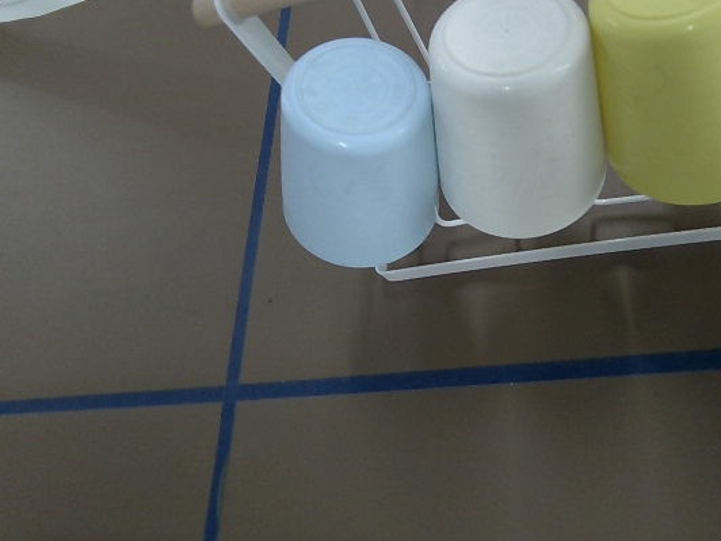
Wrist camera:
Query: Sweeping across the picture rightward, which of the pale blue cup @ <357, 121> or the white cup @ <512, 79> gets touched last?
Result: The white cup
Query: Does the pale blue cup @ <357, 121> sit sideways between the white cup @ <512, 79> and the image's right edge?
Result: No
